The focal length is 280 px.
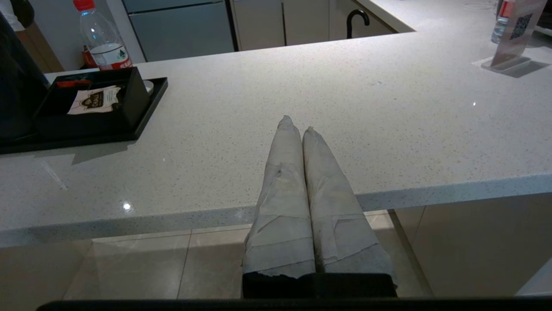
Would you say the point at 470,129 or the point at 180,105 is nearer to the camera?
the point at 470,129

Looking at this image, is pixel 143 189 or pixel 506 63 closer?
pixel 143 189

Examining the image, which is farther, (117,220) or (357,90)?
(357,90)

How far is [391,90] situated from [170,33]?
1716mm

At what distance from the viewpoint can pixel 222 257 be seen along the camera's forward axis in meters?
1.263

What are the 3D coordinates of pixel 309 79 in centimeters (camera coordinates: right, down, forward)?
(7.1, -17.8, 64.0)

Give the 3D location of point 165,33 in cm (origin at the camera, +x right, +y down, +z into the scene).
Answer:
(-74.4, -81.9, 182.8)

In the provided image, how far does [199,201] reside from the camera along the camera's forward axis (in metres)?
0.387

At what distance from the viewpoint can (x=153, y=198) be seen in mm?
400

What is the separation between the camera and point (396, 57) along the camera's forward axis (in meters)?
0.691

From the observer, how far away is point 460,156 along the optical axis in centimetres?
41.4

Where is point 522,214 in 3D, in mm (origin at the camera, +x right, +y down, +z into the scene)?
(547, 126, 626)

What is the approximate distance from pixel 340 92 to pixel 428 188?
27.8 cm

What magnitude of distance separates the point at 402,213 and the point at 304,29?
138.4 cm

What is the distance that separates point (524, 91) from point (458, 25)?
40.5 cm

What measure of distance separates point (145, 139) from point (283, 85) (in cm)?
30.7

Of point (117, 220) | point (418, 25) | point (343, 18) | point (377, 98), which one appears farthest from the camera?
point (343, 18)

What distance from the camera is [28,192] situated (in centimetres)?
43.5

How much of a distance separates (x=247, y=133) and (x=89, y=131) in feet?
0.941

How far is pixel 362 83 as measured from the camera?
23.77 inches

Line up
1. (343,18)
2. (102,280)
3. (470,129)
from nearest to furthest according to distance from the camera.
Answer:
1. (470,129)
2. (102,280)
3. (343,18)

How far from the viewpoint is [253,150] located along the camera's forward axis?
1.521 feet

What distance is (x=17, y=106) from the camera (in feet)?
1.657
